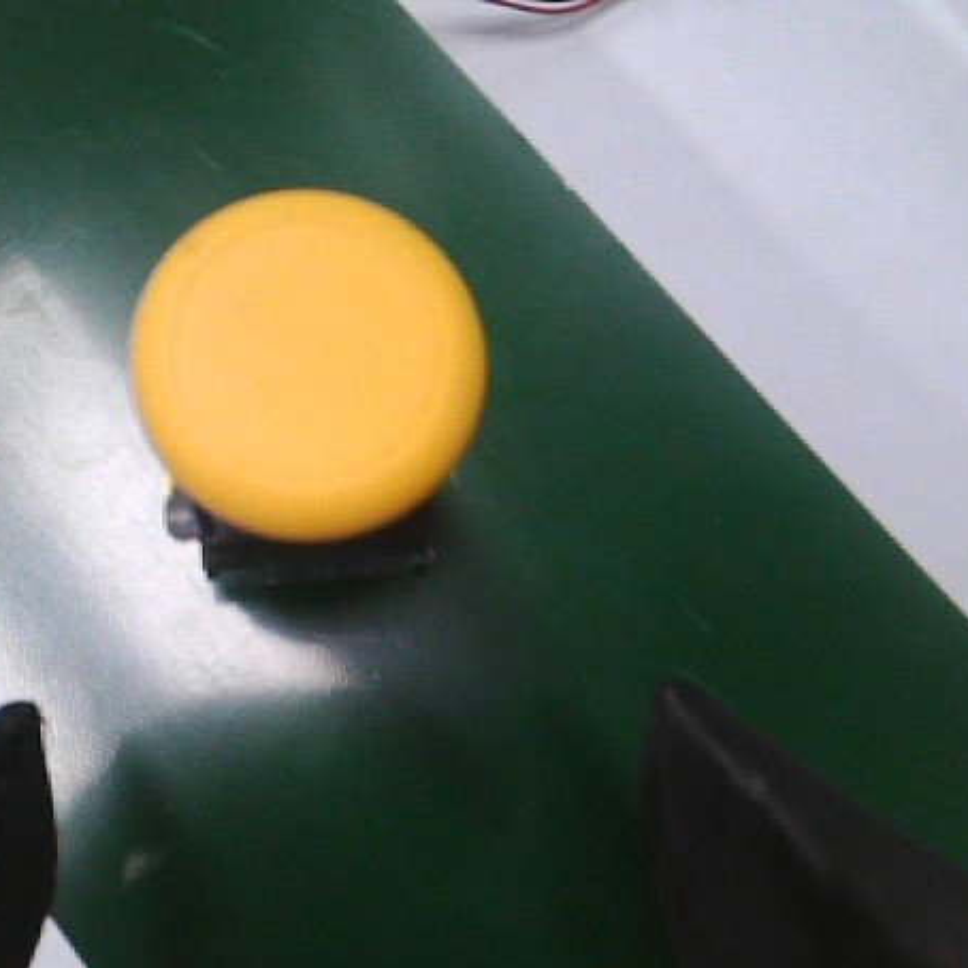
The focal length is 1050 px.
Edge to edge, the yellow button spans 1.5 inches.
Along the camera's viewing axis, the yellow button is 4.2 inches out.
